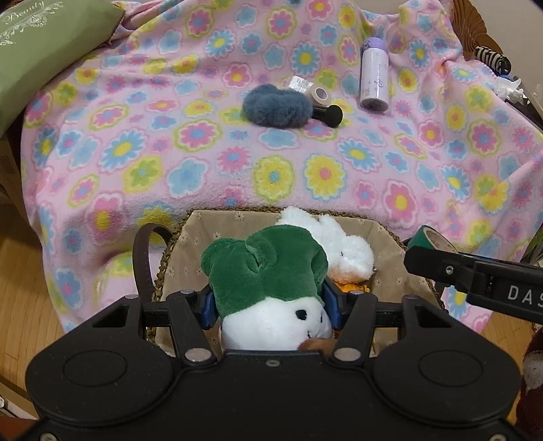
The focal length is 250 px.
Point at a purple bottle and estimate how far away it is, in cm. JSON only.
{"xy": [373, 80], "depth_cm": 43.8}
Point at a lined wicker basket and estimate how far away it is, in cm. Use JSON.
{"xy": [210, 224], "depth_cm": 26.6}
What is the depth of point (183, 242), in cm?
22.0
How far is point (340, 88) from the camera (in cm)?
48.5
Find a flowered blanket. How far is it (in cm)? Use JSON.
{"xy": [204, 153], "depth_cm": 29.9}
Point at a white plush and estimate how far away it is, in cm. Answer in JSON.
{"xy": [339, 244], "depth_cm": 25.4}
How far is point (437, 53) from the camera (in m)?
0.40
